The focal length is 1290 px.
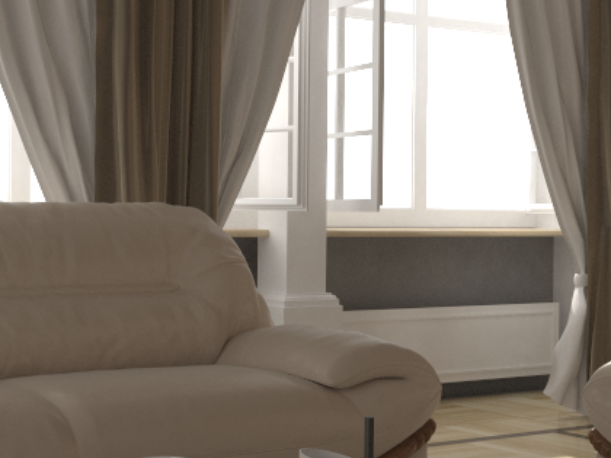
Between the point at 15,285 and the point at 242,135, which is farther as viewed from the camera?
the point at 242,135

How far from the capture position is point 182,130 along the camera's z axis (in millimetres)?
4389

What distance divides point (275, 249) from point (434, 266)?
118cm

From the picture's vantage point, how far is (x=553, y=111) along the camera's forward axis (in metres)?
5.59

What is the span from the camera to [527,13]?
5542mm

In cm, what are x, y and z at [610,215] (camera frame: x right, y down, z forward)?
(129, -6, 566)

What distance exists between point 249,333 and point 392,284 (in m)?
2.52

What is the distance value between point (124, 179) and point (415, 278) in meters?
2.28

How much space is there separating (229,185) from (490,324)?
6.94 feet

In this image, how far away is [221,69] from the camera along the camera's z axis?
4.43m

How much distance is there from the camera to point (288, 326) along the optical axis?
3539 millimetres

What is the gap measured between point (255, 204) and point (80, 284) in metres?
1.82

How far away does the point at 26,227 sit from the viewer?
11.0 ft

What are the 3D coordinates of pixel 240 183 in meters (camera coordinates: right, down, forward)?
(-0.23, -0.16, 4.63)

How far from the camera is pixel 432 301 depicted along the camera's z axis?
243 inches

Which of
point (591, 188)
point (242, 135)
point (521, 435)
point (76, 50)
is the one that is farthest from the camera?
point (591, 188)

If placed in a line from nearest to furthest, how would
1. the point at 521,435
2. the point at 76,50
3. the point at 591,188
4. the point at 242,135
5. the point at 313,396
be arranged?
the point at 313,396
the point at 76,50
the point at 242,135
the point at 521,435
the point at 591,188

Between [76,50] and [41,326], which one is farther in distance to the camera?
[76,50]

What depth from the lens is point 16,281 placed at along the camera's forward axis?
128 inches

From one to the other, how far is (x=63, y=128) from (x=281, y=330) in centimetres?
118

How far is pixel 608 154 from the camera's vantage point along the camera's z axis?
5.62 meters

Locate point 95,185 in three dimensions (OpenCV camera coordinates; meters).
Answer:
(-0.69, -0.14, 4.19)

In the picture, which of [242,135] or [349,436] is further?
[242,135]
